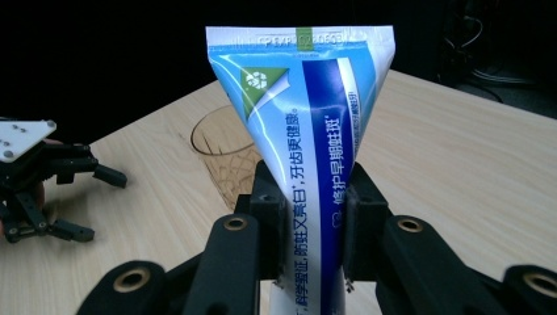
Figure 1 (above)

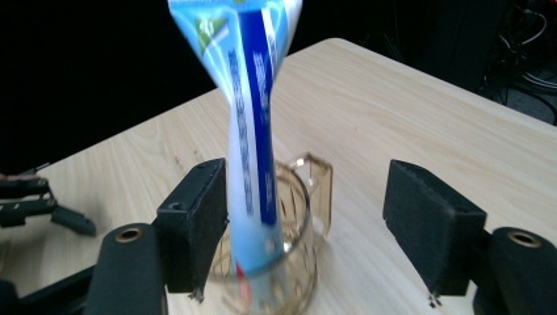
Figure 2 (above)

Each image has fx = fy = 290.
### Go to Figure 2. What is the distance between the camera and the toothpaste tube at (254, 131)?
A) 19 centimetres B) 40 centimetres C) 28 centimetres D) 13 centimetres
D

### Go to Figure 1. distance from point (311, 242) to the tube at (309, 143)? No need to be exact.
3 centimetres

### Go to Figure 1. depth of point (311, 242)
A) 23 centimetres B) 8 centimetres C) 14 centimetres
B

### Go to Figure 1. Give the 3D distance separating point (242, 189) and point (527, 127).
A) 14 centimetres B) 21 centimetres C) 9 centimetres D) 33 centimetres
D

